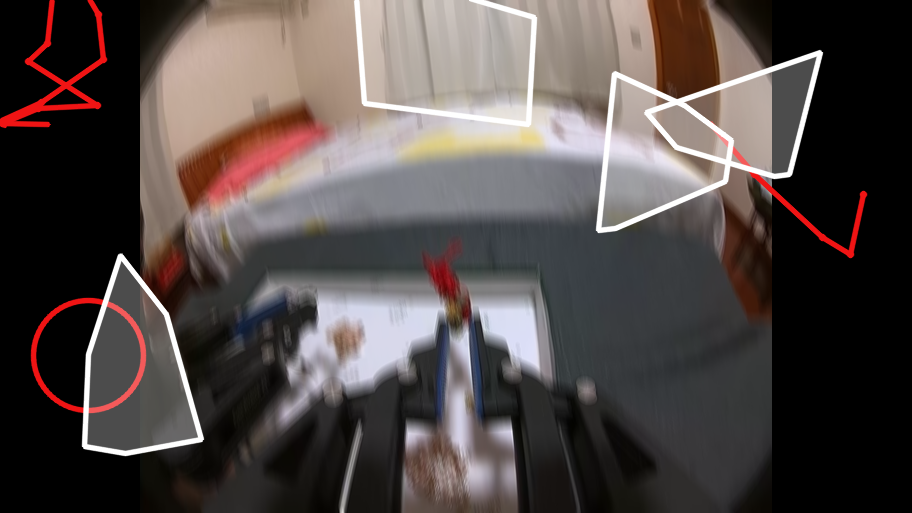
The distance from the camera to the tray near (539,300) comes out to 18 cm.
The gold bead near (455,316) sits 12 cm from the camera.
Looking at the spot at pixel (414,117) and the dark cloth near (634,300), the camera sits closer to the dark cloth near (634,300).
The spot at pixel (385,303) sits 23 cm from the camera.
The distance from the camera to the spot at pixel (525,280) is 19 cm.
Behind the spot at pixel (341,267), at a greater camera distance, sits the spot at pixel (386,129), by 49 cm.
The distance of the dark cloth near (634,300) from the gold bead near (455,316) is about 19 cm.
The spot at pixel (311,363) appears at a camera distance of 18 cm.
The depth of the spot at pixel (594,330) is 18 cm.
